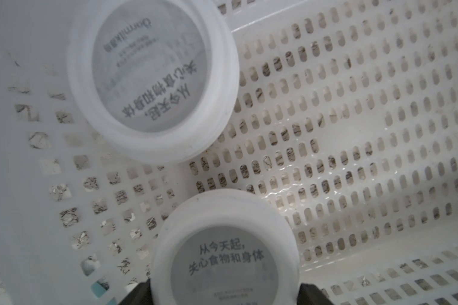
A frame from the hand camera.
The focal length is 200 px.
[request] To aim at the white-lidded cup at (153, 53), where should the TCP go, across and up or down? [cm] Digits only. Use signs: + is right and up.
[reply] (-2.8, 9.3)
[request] I need to line up with the white perforated basket at (365, 136). How far sideways? [cm] Digits only. Count right as positive.
[reply] 10.7
[request] What is the depth gap between the gripper fingertips and the white-lidded cup at (153, 53), along the approach direction only? [cm] Digits only.
[reply] 2.9
